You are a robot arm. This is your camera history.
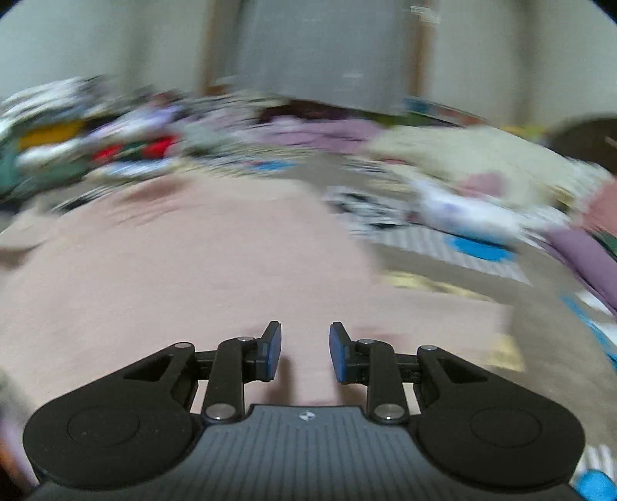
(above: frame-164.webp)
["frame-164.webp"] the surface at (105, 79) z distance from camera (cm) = 143.7
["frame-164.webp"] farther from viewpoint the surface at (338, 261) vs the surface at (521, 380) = surface at (338, 261)
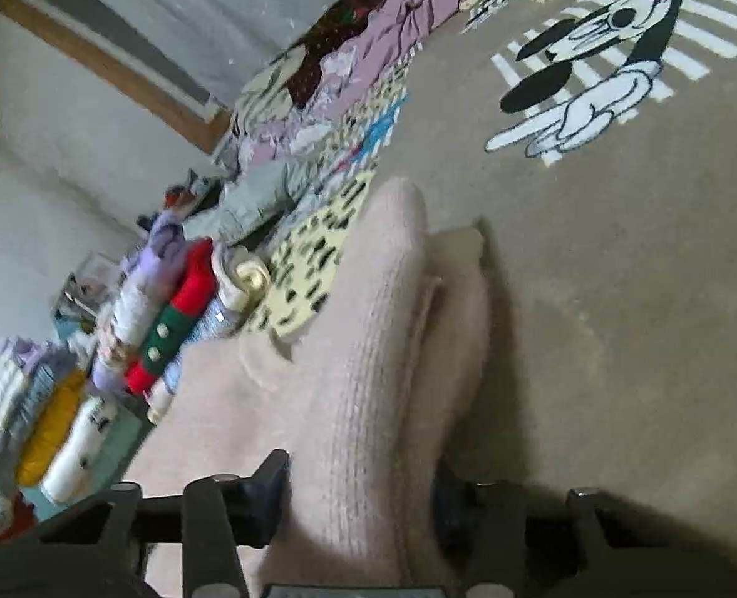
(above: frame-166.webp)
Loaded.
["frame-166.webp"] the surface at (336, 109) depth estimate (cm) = 117.3
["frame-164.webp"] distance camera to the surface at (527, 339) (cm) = 22.0
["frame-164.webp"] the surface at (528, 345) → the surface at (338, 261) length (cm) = 22.1
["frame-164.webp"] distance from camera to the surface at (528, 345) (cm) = 21.2
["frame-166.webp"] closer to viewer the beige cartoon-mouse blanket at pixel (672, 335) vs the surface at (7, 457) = beige cartoon-mouse blanket at pixel (672, 335)
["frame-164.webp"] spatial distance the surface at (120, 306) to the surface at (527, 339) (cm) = 38.5
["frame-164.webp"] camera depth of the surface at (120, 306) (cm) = 20.3
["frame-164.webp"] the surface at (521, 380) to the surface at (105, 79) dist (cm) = 255.3
